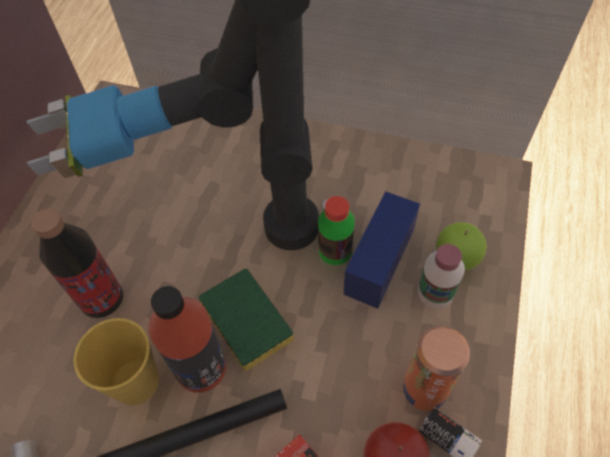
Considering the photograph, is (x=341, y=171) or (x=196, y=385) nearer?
(x=196, y=385)

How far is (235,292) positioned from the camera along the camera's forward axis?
757mm

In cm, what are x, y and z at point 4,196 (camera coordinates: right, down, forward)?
(-46.7, -5.0, 91.5)

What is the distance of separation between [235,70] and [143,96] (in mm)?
115

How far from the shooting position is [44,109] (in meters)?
0.96

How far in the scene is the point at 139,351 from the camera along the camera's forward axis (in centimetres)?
71.3

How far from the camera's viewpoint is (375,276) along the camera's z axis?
0.72 meters

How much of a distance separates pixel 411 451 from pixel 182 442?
9.94 inches

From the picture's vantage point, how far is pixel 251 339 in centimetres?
72.2

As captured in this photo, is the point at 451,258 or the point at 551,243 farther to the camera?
the point at 551,243

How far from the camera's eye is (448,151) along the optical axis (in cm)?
90.5

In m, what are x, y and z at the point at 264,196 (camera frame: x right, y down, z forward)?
(-0.060, -0.047, 0.868)

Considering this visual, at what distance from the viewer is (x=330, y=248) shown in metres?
0.77

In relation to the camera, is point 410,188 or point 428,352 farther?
point 410,188

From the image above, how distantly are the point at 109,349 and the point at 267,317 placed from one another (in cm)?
19.1

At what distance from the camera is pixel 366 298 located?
756mm

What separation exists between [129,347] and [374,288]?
305 millimetres
